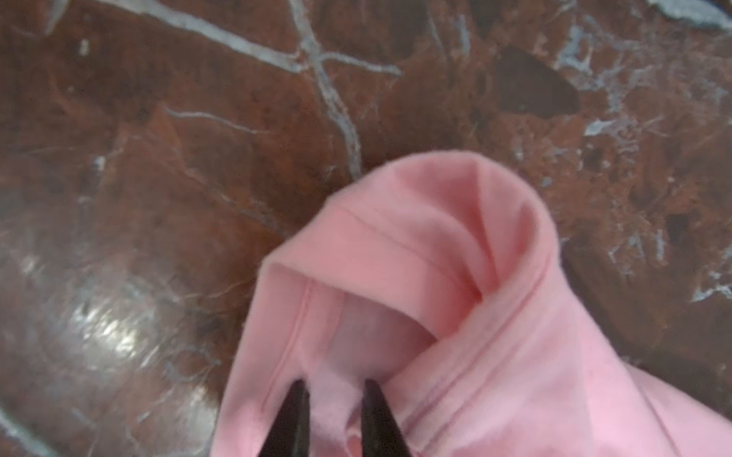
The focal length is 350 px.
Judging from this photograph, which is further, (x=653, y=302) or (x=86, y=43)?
(x=653, y=302)

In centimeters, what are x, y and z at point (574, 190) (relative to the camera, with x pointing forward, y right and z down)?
(10.6, 5.9, -1.1)

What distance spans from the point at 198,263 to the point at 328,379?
46 millimetres

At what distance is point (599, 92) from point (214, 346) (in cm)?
12.3

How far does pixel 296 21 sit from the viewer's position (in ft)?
0.250

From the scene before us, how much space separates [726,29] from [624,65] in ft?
0.111

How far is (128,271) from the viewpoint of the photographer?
80 millimetres

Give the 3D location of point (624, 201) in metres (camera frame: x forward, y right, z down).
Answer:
(0.112, 0.077, -0.008)

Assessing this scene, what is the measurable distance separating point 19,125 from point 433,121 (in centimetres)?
9.5

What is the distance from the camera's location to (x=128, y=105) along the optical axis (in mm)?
71

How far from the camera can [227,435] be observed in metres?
0.095

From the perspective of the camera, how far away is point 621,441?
0.400 feet

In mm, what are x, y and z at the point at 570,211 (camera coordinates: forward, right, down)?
(108, 59, -5)

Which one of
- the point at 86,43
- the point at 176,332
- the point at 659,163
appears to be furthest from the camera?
the point at 659,163

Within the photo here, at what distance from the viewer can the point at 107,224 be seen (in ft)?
0.250

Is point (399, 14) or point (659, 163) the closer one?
point (399, 14)

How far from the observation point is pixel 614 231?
0.114 metres

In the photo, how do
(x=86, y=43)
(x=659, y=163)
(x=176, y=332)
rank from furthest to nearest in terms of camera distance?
(x=659, y=163) → (x=176, y=332) → (x=86, y=43)

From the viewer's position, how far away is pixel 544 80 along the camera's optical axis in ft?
0.314

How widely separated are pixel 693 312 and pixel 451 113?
11.0 centimetres

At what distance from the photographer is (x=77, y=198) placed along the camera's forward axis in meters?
0.073

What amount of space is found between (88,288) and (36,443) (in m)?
0.042

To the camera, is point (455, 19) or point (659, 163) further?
point (659, 163)
